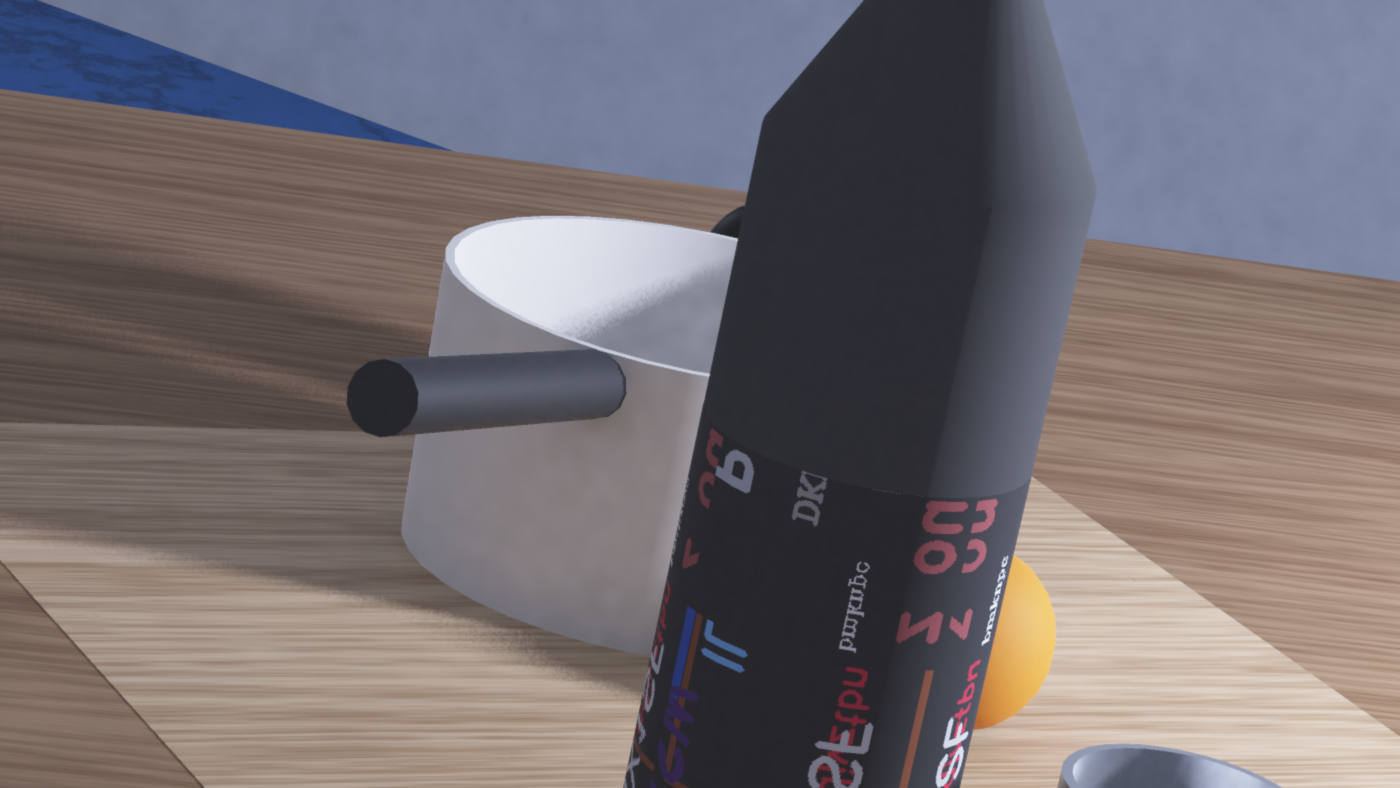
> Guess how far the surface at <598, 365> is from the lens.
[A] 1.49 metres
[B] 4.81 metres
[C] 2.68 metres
A
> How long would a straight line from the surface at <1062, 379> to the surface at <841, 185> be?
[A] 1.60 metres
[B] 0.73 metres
B
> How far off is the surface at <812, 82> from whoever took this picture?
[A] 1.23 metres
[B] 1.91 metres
A
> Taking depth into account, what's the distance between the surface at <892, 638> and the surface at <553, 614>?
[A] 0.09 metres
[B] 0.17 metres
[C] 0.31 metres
C
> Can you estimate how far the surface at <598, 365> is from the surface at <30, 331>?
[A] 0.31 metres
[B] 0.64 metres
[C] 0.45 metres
A
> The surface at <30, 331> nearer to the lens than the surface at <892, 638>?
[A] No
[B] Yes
A
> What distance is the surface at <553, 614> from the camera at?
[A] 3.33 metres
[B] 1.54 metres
B
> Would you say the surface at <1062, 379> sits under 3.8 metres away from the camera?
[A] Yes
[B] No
A
